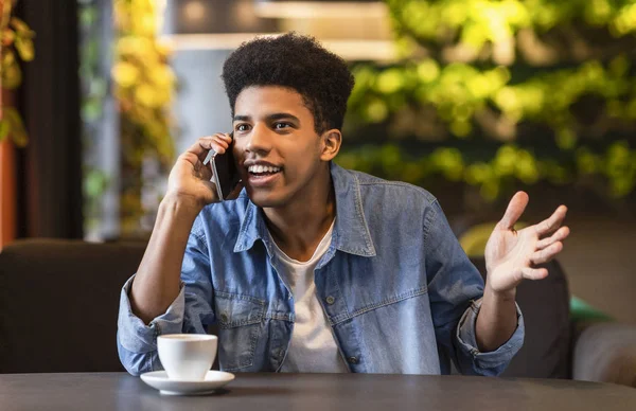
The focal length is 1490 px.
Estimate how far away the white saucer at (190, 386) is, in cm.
205.7
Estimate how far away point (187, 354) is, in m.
2.066
